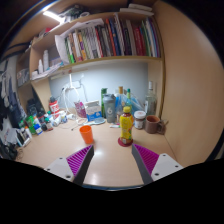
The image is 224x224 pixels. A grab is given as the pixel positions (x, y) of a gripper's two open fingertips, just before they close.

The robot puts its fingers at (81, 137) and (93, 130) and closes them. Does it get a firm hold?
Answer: Yes

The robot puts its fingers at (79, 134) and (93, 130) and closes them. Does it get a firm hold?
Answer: Yes

